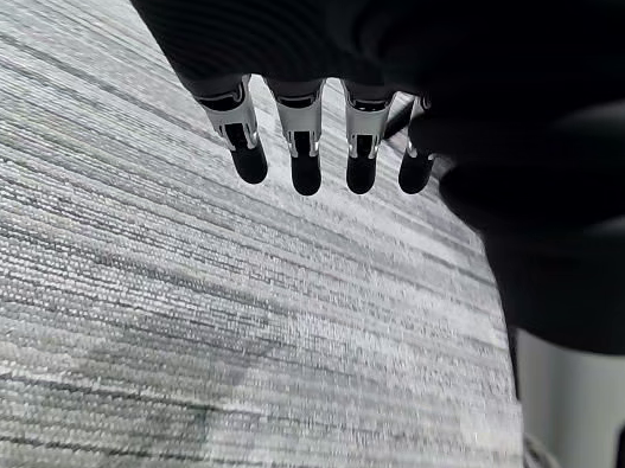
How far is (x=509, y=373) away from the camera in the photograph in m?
0.425

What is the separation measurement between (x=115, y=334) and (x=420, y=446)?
0.243 meters

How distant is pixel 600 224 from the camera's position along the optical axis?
0.168 ft

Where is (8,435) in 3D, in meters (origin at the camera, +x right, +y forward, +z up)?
(-0.138, 0.166, -0.092)

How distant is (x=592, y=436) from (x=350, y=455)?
22.1cm

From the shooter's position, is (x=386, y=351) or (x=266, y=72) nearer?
(x=266, y=72)

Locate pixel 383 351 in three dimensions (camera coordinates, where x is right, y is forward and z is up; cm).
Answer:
(6.7, 33.7, -11.0)

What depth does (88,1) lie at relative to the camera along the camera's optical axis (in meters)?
0.424

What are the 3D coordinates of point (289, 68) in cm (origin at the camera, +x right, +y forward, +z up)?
(-0.5, 8.6, 3.6)

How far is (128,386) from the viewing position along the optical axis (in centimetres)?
20.6

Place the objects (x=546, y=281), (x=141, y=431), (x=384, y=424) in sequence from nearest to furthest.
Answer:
(x=546, y=281)
(x=141, y=431)
(x=384, y=424)

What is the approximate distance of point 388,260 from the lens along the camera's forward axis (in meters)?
0.441

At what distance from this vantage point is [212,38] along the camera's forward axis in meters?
0.083

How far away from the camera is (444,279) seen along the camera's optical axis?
484mm

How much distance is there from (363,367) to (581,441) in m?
0.254

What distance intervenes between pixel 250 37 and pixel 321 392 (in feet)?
0.822

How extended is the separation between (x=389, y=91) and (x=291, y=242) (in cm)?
23.8

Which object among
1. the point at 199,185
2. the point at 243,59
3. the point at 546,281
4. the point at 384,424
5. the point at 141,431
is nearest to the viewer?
the point at 546,281

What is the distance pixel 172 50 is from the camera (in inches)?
3.51

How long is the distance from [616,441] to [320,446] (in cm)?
21.5

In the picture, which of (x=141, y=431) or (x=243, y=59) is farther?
(x=141, y=431)

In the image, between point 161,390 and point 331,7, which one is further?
point 161,390

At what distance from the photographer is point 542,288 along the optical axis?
61 millimetres
